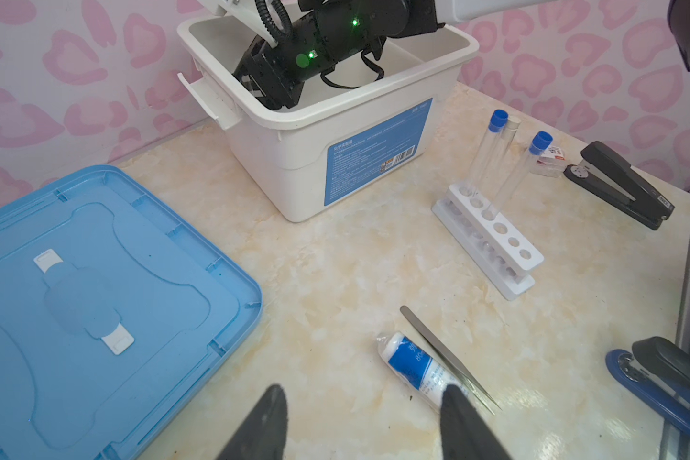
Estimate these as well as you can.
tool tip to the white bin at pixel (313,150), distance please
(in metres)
about 0.282 m

